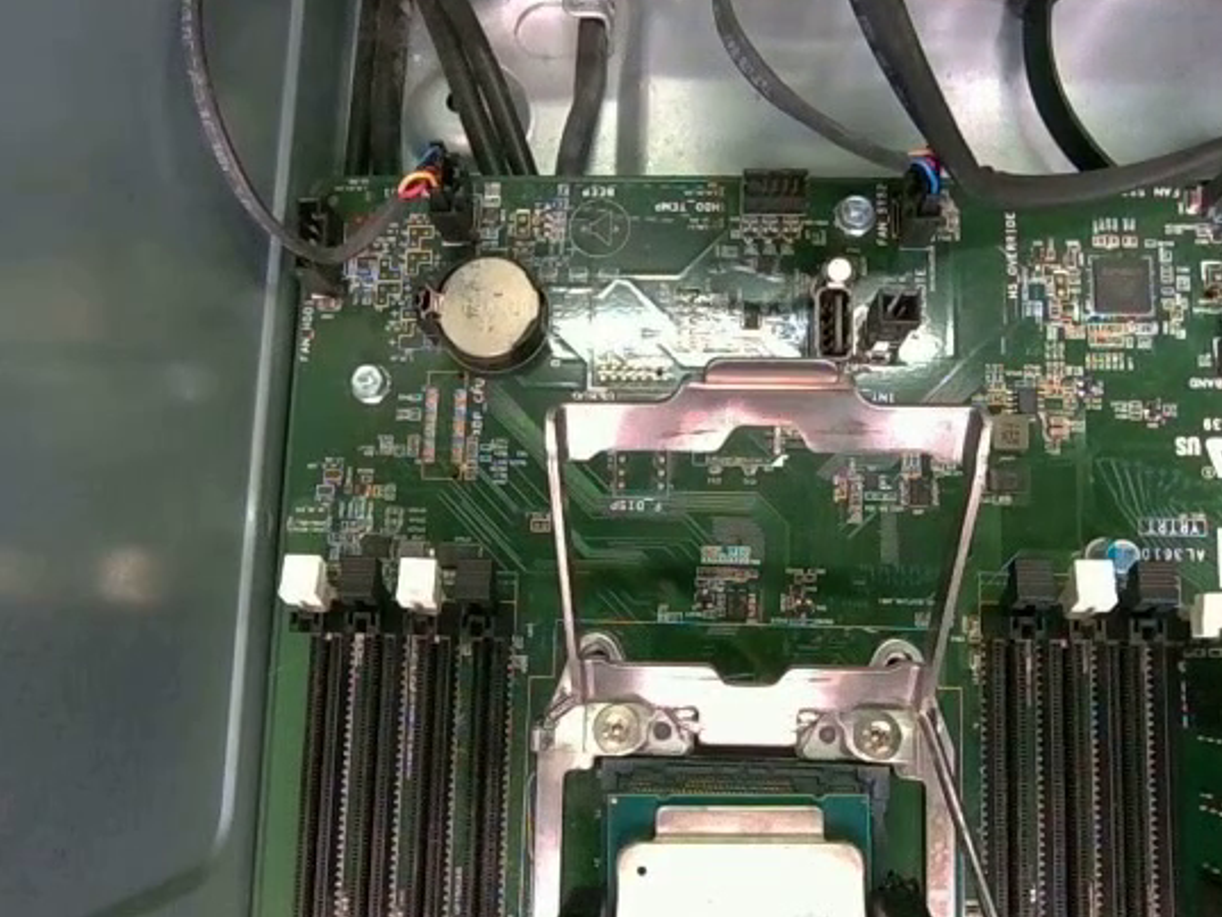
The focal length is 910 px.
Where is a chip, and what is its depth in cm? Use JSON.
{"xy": [1118, 276], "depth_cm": 17.4}
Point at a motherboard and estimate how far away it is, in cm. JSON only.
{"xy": [1163, 633], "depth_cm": 15.4}
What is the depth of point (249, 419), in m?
0.168
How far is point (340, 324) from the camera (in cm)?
17.9
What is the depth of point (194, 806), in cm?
15.2
